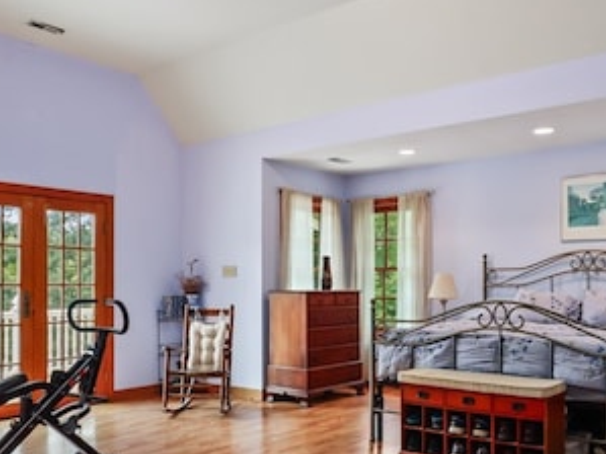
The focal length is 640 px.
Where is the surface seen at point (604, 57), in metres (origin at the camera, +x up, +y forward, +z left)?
(1.24, 4.63, -2.22)

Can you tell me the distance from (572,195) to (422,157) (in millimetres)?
1589

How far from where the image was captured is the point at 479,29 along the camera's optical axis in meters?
4.78

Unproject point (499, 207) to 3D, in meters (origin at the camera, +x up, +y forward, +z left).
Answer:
(0.20, 6.84, -2.14)

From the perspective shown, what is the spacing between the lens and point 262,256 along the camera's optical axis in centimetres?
678

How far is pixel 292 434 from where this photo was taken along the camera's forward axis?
5104 millimetres

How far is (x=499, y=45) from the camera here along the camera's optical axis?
191 inches

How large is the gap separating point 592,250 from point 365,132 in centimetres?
251

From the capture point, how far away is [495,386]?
386cm

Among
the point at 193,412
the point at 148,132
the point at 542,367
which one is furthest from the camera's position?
the point at 148,132

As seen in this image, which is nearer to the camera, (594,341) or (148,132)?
(594,341)

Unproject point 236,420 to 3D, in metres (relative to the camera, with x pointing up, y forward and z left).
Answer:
(-1.75, 5.68, 0.59)

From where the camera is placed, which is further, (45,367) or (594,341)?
(45,367)

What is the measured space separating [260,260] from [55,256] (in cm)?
202

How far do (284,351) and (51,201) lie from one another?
2.74 metres

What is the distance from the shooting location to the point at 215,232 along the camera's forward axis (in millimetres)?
7176

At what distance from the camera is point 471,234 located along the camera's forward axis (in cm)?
704

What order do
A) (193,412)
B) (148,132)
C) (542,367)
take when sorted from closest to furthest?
(542,367), (193,412), (148,132)

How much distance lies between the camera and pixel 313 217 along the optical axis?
7.56m

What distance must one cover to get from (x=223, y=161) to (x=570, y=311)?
395 centimetres

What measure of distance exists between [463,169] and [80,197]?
4.13 meters

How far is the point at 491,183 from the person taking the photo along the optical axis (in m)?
6.93
